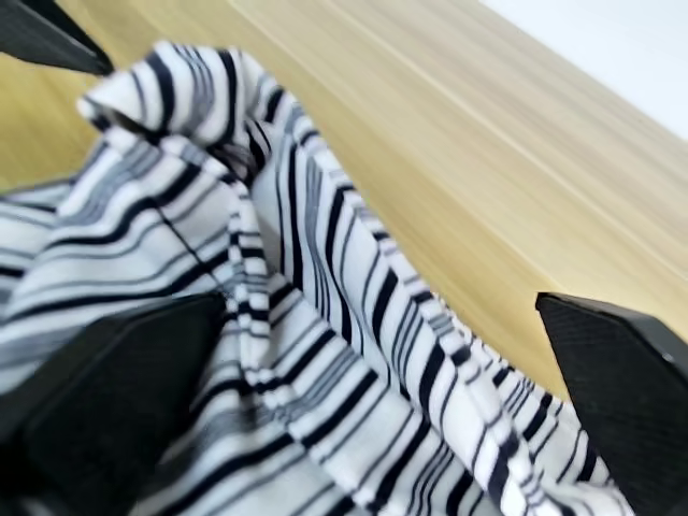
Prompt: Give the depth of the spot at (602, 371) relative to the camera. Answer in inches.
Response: 2.7in

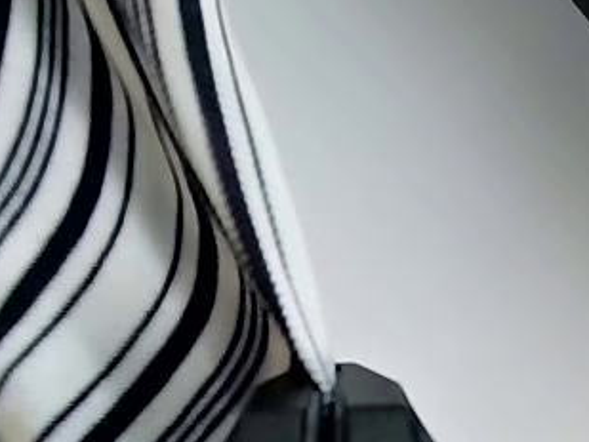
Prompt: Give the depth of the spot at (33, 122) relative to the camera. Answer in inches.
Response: 4.9in

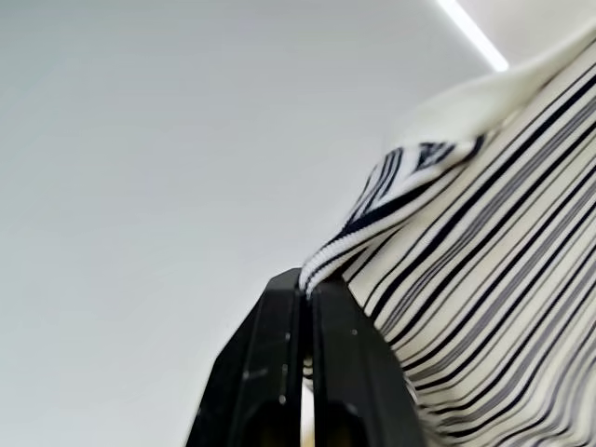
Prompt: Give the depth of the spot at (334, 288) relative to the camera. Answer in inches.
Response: 3.1in

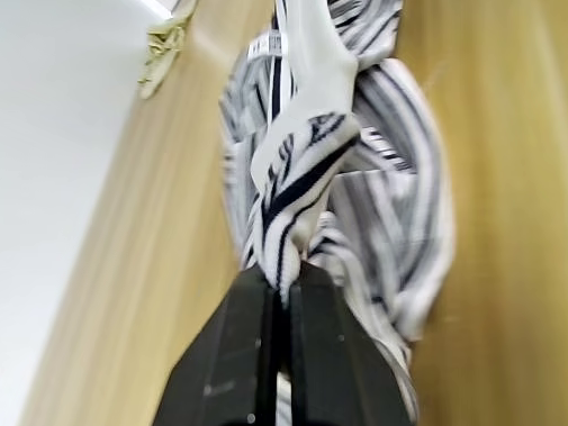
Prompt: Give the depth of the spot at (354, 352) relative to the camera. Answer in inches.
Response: 2.4in

